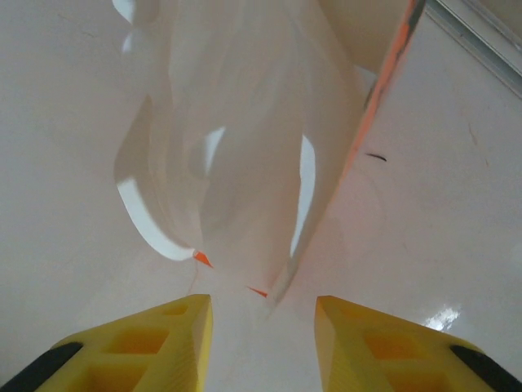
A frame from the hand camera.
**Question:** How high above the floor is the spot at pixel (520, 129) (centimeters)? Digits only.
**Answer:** 0.0

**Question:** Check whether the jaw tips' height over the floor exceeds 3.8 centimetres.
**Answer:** yes

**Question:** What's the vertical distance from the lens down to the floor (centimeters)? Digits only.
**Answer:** 18.3

